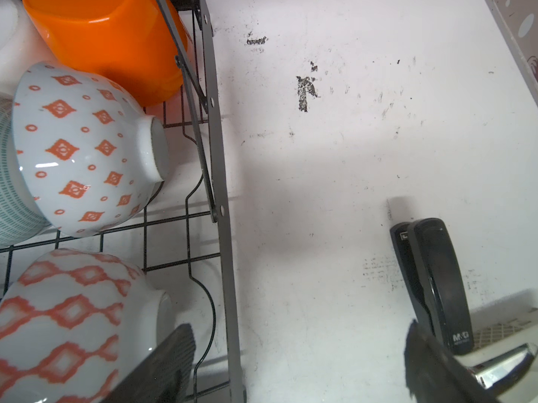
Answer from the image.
**From the camera's view, is it false that the black stapler near <437, 283> is to the right of the gripper? Return JSON.**
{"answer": "no"}

**If the black stapler near <437, 283> were pushed directly away from the centre of the photo, which way would it move in the image, right or left? Return JSON.**
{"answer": "right"}

